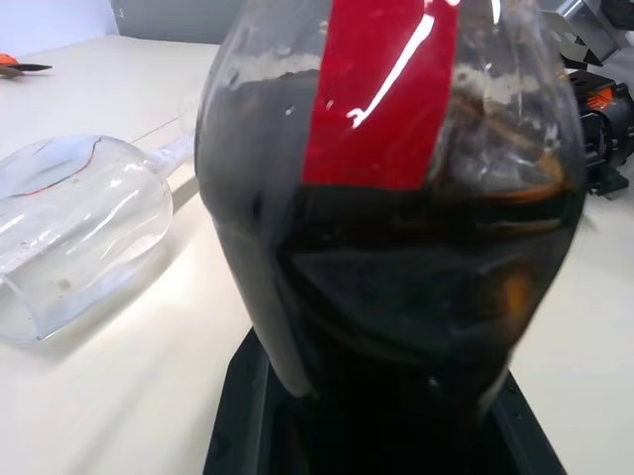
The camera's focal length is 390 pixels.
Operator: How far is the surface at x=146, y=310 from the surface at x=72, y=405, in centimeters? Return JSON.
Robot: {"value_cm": 4.7}
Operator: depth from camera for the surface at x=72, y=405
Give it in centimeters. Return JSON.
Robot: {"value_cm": 13.6}
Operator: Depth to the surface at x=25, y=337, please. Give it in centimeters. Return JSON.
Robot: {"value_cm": 15.7}
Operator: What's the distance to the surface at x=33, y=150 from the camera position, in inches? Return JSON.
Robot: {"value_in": 6.6}
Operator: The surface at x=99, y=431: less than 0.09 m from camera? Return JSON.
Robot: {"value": false}
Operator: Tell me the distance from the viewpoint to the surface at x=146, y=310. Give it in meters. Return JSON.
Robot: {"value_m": 0.173}
